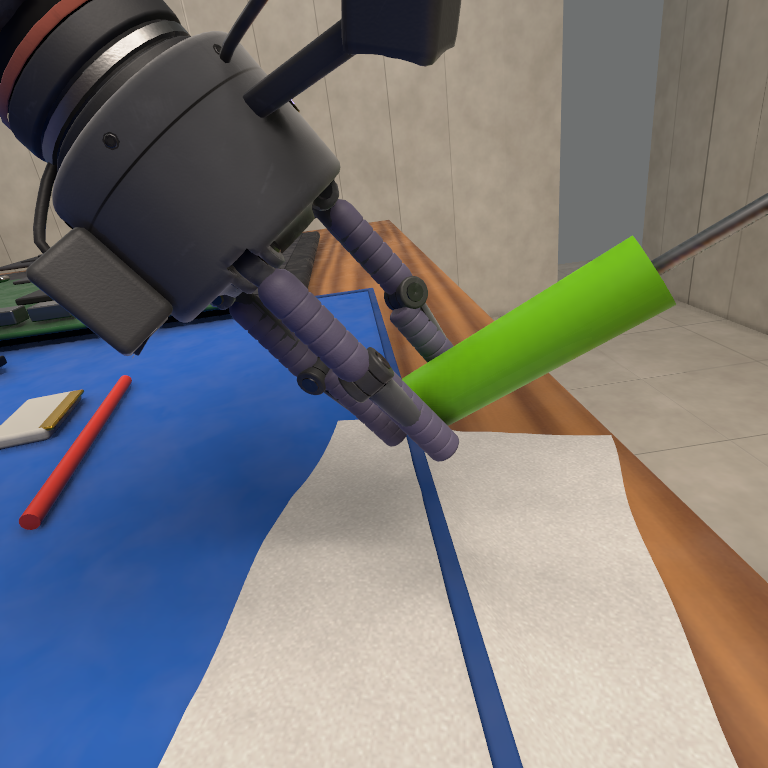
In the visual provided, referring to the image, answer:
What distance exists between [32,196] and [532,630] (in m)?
3.15

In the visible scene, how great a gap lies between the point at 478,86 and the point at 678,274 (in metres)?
1.53

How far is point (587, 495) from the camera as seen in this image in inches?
11.60

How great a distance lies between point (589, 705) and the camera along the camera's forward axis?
185 millimetres

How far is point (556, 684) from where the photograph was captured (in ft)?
0.63

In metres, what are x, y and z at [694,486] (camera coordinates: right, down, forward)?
(0.877, 0.290, 1.392)

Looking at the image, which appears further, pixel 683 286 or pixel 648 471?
pixel 683 286

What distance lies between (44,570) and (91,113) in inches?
9.83

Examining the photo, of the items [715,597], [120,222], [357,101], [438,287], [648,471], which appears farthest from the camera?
[357,101]

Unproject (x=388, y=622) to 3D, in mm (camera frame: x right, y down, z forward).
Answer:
(2, 104, 214)

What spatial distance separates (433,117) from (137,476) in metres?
2.65

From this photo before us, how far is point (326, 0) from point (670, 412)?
7.743 ft

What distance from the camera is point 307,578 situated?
0.798 ft

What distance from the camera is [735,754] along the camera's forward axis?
167mm

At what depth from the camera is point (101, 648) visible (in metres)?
0.22

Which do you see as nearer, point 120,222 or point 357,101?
point 120,222

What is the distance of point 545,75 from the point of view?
251.0cm

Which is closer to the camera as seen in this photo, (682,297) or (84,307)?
(84,307)

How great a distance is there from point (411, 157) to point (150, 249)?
2728 millimetres

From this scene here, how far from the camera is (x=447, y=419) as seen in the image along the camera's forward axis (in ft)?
0.66

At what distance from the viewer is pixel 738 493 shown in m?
1.34

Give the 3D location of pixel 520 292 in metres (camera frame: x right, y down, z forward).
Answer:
(0.819, -0.549, 2.957)

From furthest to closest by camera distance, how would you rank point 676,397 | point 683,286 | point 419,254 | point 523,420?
point 683,286, point 676,397, point 419,254, point 523,420
